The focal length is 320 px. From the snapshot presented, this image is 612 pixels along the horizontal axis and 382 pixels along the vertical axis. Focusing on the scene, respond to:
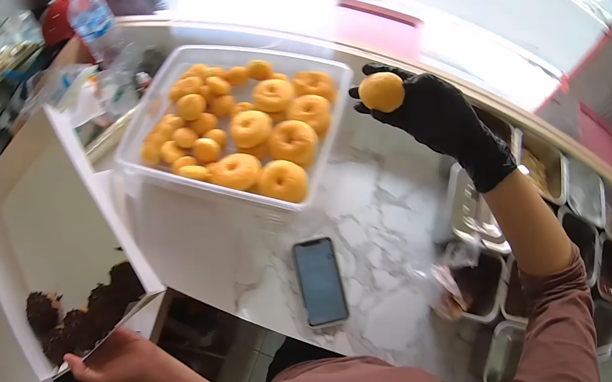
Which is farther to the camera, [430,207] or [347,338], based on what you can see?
[430,207]

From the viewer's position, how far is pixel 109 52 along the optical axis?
647 millimetres

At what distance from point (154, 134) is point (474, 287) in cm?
66.4

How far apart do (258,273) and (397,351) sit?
0.282 metres

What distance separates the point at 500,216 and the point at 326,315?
0.322m

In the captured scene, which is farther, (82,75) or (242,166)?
(82,75)

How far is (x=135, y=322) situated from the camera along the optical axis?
0.487 metres

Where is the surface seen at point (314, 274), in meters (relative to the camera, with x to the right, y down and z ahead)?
(0.014, 0.139, 0.515)

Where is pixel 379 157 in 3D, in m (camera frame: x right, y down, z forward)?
(0.145, -0.067, 0.610)

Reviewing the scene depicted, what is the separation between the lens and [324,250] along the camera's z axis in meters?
0.532

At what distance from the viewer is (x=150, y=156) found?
1.698 ft

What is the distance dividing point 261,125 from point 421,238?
34.6 cm

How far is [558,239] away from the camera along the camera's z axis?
260 mm

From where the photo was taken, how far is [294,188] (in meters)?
0.458

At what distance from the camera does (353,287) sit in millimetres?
521

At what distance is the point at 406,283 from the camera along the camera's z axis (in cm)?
52.5

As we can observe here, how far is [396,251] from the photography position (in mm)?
542

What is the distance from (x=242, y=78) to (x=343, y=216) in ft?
1.074

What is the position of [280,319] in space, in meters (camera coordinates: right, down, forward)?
(-0.044, 0.216, 0.499)

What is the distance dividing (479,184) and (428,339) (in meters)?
0.326
